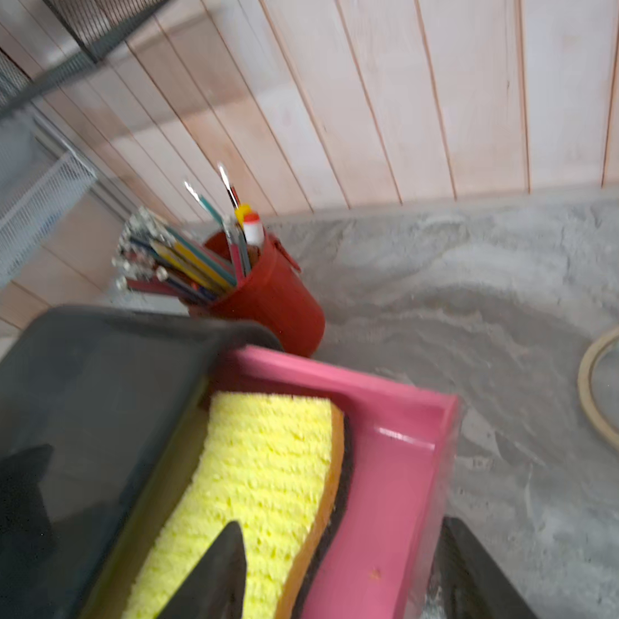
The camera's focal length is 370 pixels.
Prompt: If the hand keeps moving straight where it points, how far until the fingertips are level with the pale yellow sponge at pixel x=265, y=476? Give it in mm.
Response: 52 millimetres

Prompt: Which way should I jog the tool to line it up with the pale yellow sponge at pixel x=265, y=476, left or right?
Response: left

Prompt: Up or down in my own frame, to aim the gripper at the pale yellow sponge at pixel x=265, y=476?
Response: down

